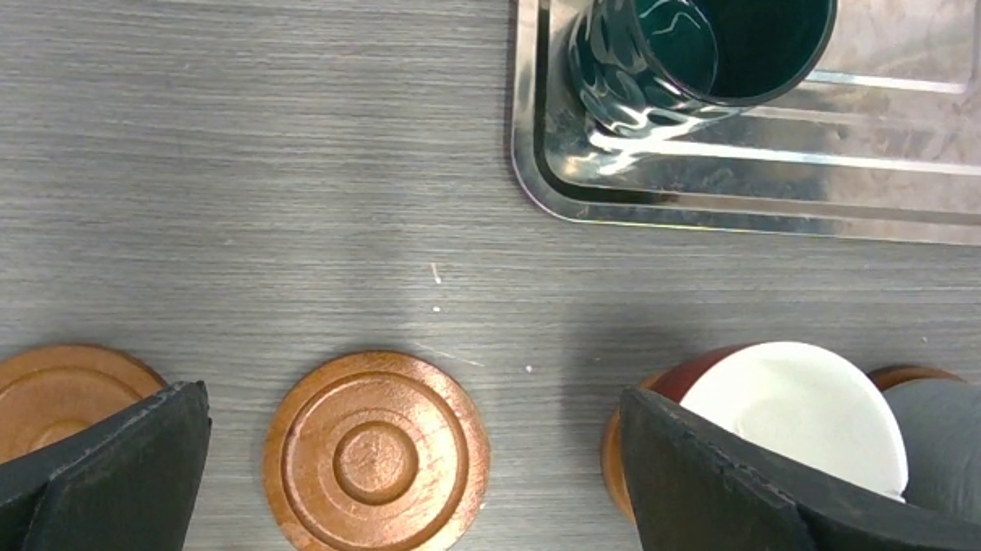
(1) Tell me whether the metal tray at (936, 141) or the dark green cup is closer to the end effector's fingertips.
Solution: the dark green cup
